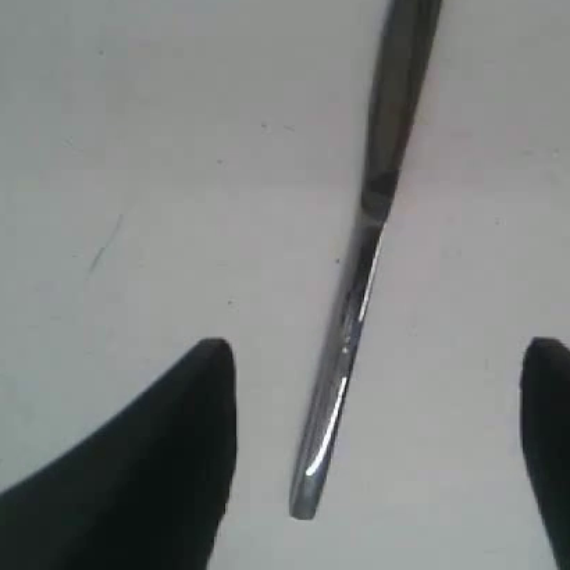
1. I'm the arm. In my wrist camera, how far is the knife seen at (408, 35) above or below where I'm pointing? No need to be exact. Spell it out.
Up by four centimetres
2. In the photo, does the knife seen at (408, 35) appear to the left of the hand? Write 1 for yes and 0 for no.
0
3. Advance the TCP 9 centimetres along its approach direction: would it remain short of the knife seen at (408, 35)? Write 1 for yes and 0 for no.
1
